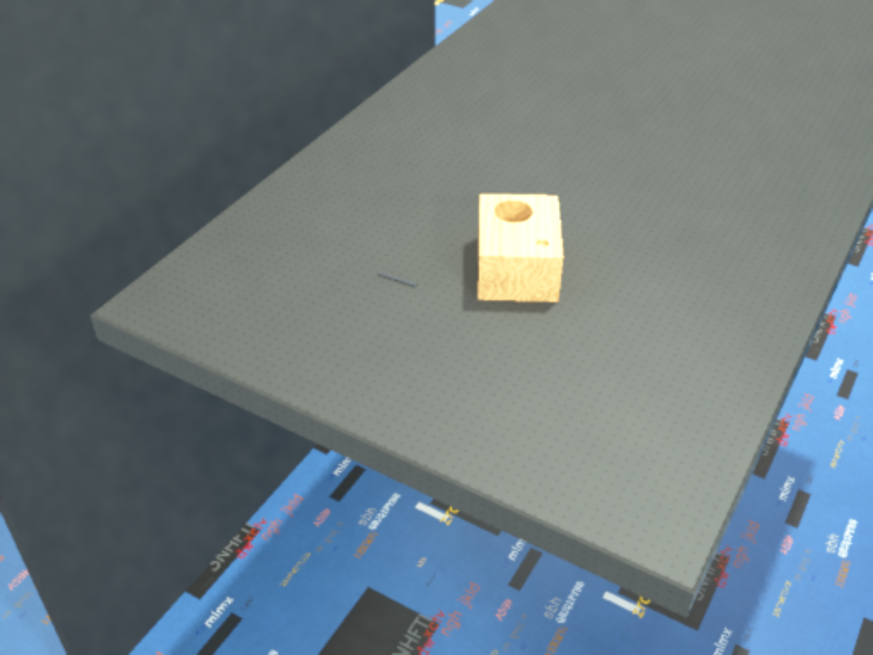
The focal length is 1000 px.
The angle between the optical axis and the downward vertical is 48°.
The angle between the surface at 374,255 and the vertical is 90°.
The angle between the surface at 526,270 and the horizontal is 90°.
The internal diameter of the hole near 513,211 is 33 mm.
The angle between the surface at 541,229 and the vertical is 90°.
